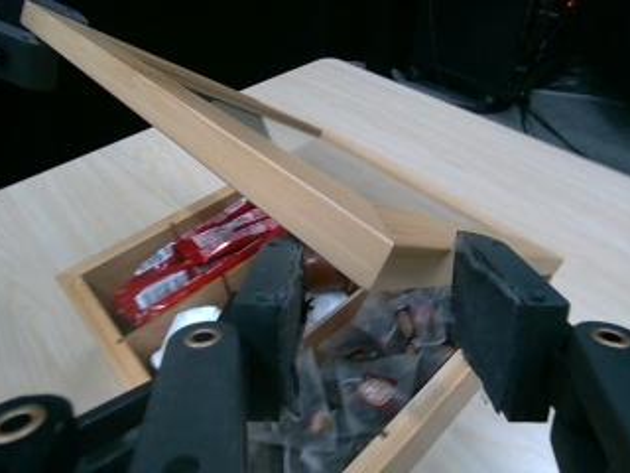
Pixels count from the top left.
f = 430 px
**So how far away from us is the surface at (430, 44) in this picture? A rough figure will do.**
about 1.74 m

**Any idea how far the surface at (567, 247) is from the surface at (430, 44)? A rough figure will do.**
about 1.60 m

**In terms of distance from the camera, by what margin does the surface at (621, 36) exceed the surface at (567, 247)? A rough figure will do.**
about 1.18 m

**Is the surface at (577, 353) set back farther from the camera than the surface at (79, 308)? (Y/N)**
N

